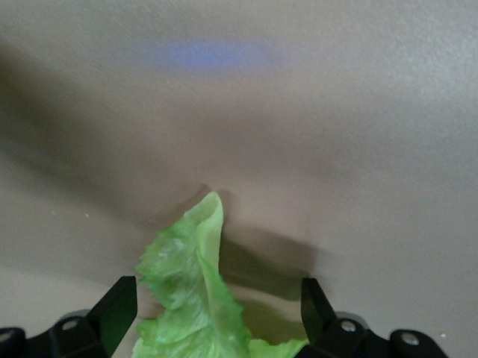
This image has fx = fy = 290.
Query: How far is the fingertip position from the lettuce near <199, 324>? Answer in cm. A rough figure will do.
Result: ~3cm
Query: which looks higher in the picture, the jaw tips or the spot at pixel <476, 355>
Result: the jaw tips
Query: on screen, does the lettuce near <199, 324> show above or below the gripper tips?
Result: below
